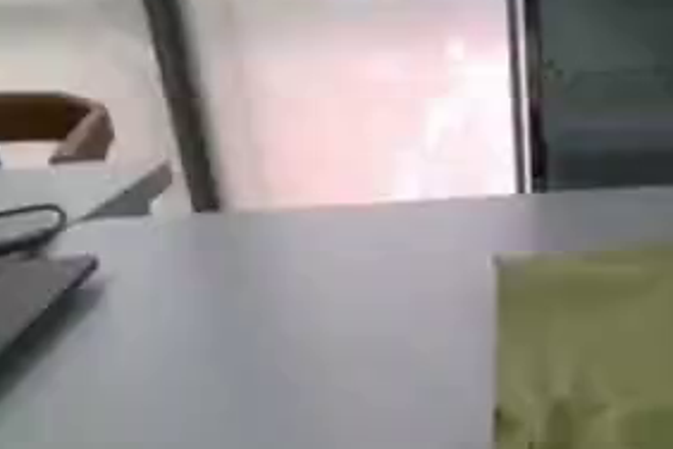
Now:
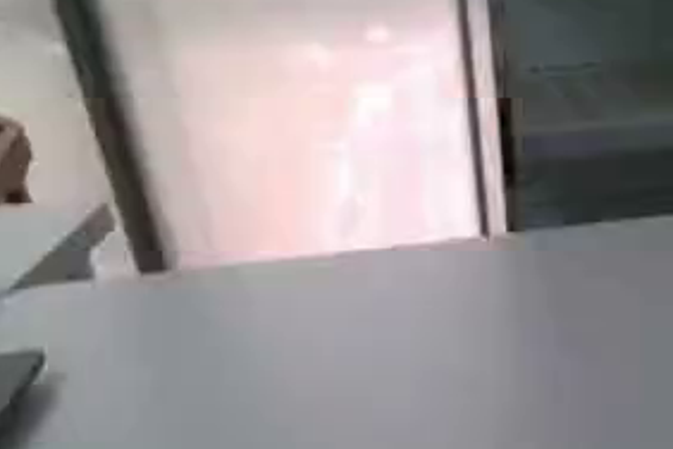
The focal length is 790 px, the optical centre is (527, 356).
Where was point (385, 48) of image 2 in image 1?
[440, 50]
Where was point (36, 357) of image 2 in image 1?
[91, 260]
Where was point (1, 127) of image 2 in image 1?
[88, 109]
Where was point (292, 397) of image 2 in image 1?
[297, 300]
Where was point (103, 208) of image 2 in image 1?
[167, 164]
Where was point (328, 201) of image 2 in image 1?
[380, 194]
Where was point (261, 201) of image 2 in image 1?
[318, 191]
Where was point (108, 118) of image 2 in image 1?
[184, 105]
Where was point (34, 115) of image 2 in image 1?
[118, 101]
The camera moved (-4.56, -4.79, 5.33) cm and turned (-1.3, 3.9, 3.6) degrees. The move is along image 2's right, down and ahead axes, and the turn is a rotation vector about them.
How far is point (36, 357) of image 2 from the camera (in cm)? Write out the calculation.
Same point in image 1: (91, 260)
Lens distortion: small
With the camera's turn undone = (91, 260) rotated by (1.3, -3.9, -3.6) degrees = (11, 268)
Disparity in y = 268 - 357 = -89 px
Pixels from centre = 268 - 356 = -88 px
Depth = (focal length × move down - pixels from centre × move ahead) / disparity = (790 × (-4.79) - (-88) × 5.33) / (-89) = (-3784.1 - (-469.04)) / (-89) = -3315.06 / (-89) = 37.2 cm
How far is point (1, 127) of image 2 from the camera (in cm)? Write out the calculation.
Same point in image 1: (88, 109)
Lens distortion: too large to triangulate
Depth by eye ≈ 128.6 cm
